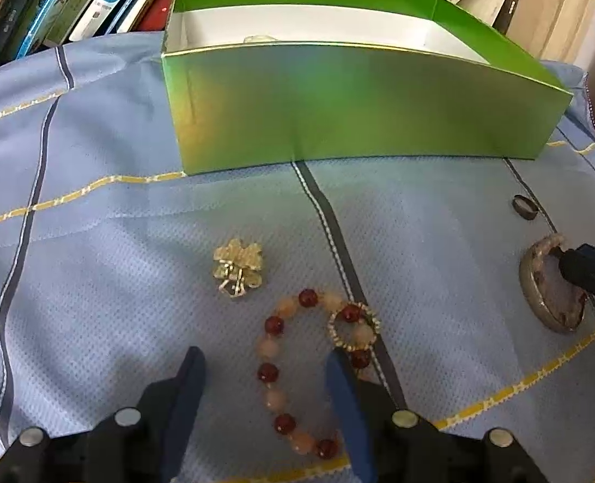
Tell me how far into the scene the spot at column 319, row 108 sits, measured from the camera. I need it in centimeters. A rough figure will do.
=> 16 centimeters.
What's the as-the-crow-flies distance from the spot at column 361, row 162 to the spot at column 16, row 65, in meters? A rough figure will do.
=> 0.32 meters.
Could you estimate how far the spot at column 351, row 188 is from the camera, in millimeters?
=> 178 millimeters.
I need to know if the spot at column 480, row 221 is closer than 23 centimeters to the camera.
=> Yes.
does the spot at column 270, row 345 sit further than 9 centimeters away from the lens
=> Yes.
